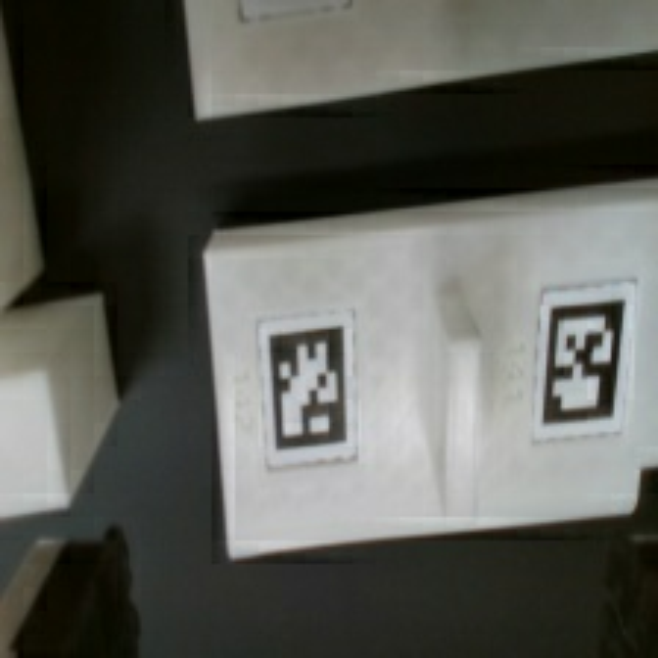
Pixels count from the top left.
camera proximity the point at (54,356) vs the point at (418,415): The point at (54,356).
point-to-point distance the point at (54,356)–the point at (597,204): 134 millimeters.
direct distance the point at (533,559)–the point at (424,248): 78 millimeters.
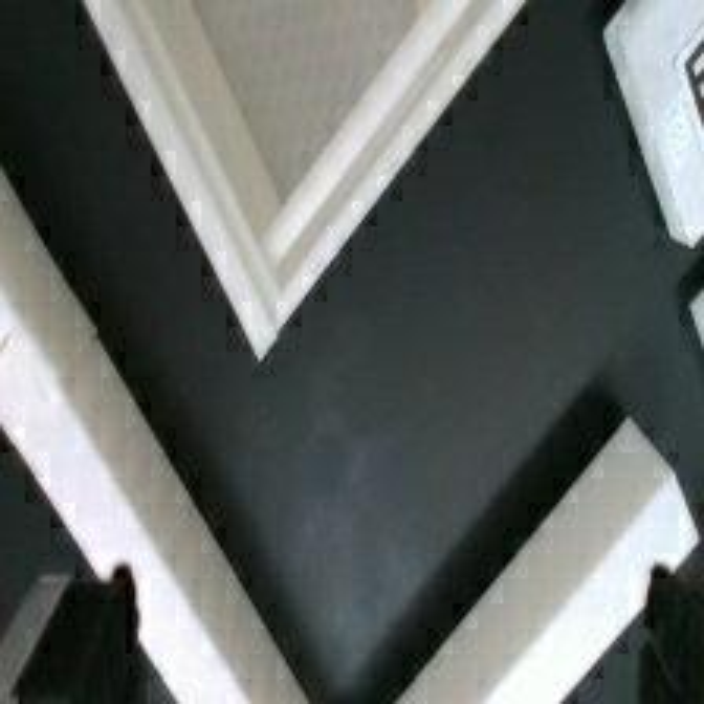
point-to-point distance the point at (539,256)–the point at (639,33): 53 millimeters.
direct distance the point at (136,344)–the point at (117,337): 7 millimeters.
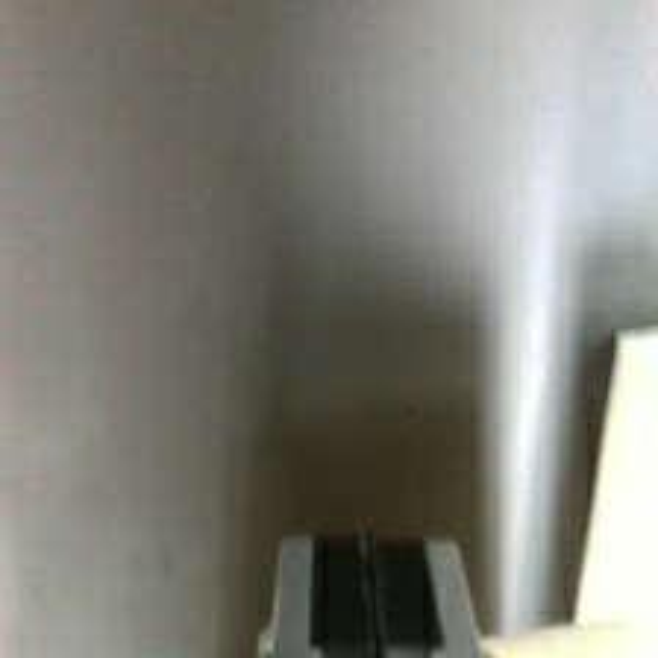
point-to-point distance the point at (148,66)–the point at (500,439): 93 millimeters.
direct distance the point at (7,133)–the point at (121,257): 24 millimeters.
